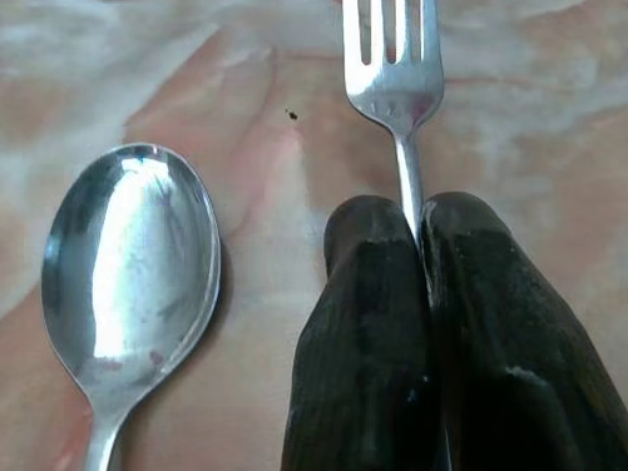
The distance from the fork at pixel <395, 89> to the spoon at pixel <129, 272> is 9cm.
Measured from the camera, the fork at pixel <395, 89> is 14cm away.
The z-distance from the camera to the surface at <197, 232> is 13cm.
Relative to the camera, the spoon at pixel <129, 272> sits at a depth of 13cm.
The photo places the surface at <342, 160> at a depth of 14cm.
